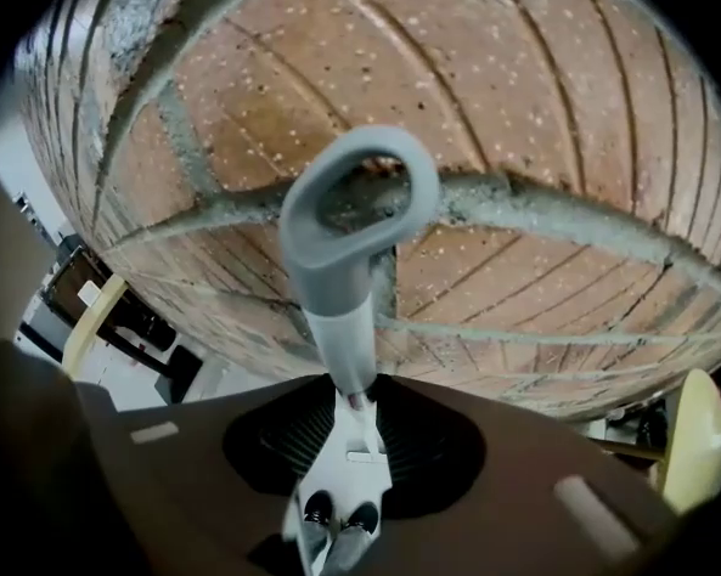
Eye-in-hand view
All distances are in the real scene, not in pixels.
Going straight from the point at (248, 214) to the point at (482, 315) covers 0.094 metres.
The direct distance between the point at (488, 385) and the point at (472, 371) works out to 0.047 metres.
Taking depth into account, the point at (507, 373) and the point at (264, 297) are 0.170 metres apart.
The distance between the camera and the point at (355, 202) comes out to 0.045 metres.
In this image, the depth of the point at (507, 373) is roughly 0.102 metres.
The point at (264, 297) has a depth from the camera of 0.101 metres.
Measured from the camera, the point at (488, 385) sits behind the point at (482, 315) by 0.065 metres.
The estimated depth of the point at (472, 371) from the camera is 0.110 metres.
